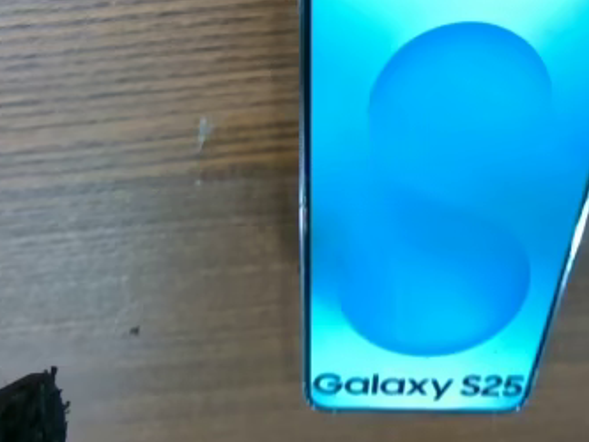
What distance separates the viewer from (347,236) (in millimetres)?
143

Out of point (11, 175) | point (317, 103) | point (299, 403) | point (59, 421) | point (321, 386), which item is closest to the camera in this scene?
point (59, 421)

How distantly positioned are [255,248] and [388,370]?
0.053 m

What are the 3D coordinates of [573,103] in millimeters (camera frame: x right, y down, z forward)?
(61, -26, 120)

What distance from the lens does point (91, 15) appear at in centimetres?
12.6

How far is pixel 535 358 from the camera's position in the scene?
6.38 inches

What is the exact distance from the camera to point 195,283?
16.6 centimetres

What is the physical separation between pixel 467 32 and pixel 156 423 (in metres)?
0.159

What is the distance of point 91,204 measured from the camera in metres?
0.152

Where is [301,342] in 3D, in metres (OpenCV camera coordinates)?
(0.003, 0.037, 0.176)

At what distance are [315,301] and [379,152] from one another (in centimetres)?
4.7

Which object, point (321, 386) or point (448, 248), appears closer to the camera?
point (448, 248)

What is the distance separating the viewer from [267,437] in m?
0.201

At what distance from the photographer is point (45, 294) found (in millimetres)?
169

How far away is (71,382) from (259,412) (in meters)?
0.060

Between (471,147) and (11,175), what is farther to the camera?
(11,175)

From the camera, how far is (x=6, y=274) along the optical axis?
166 millimetres

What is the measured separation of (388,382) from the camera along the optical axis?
169 mm

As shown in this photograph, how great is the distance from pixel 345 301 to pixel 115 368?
0.080 metres

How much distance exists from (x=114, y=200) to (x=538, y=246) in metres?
0.109

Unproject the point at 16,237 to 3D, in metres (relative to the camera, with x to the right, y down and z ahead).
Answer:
(-0.074, 0.004, 0.159)

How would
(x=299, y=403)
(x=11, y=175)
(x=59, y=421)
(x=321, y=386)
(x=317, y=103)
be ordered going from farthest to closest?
(x=299, y=403) > (x=321, y=386) > (x=11, y=175) > (x=317, y=103) > (x=59, y=421)

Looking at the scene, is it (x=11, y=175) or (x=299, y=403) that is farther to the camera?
(x=299, y=403)
